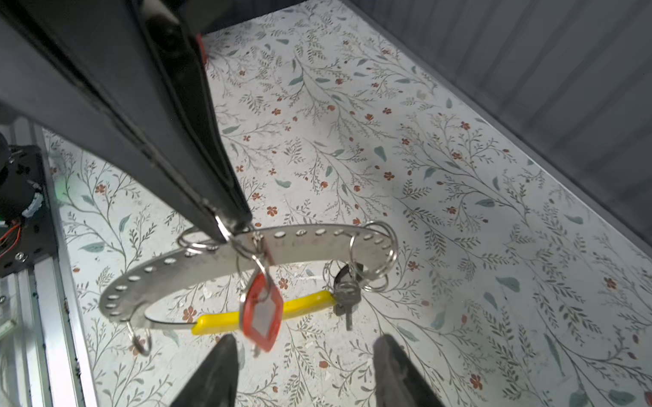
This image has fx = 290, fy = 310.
which is deeper the red tag at pixel (262, 314) or the surface at (394, 114)
the surface at (394, 114)
For this image, determine the depth of the aluminium rail at pixel (41, 300).
14.0 inches
Depth to the surface at (459, 206), please.
18.6 inches
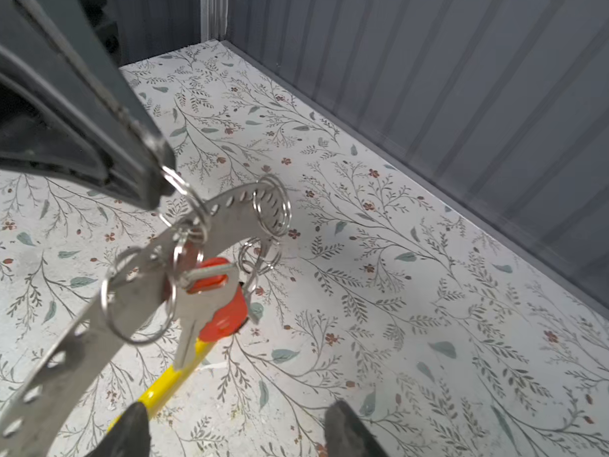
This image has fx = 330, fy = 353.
which is deeper the flowered table at pixel (451, 351) or the surface at (249, 105)
the surface at (249, 105)
For this image, determine the depth of the surface at (62, 263).
14.2 inches
Depth to the surface at (492, 350), please.
17.4 inches
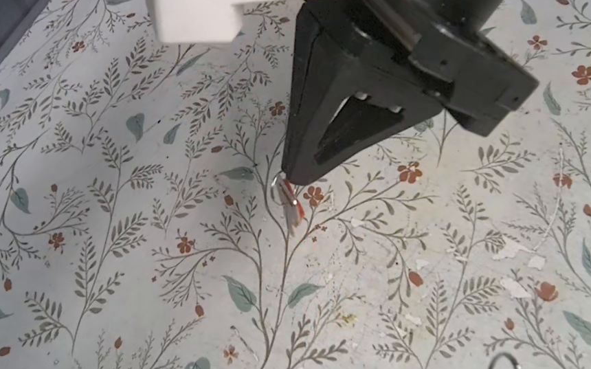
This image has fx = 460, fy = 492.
which is deeper the surface at (336, 91) or the red-tagged key at pixel (292, 207)
the red-tagged key at pixel (292, 207)
For this image, determine the depth of the surface at (526, 170).
13.9 inches
Depth to the surface at (544, 181), please.
13.7 inches
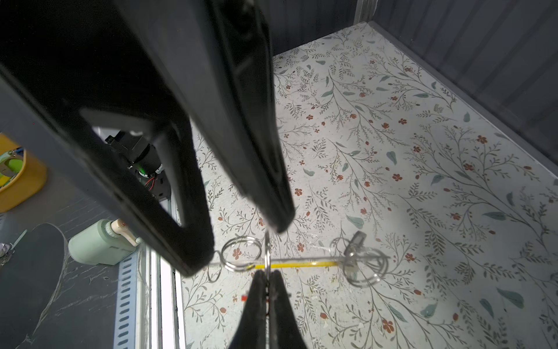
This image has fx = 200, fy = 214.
which is deeper the surface at (338, 144) or the surface at (303, 330)
the surface at (338, 144)
For this image, determine the depth of the surface at (226, 329).
12.8 inches
Depth to the surface at (101, 255), please.
14.2 inches
